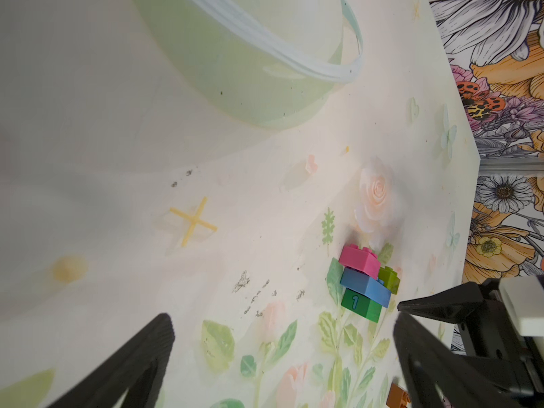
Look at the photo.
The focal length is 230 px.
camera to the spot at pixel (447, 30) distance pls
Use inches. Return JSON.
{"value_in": 15.7}
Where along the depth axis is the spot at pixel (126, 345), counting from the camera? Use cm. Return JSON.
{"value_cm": 7.7}
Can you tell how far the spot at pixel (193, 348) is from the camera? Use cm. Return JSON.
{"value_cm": 15.9}
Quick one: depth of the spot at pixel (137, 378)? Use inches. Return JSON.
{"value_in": 3.0}
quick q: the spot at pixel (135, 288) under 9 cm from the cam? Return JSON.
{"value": false}
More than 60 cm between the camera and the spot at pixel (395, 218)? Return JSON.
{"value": false}
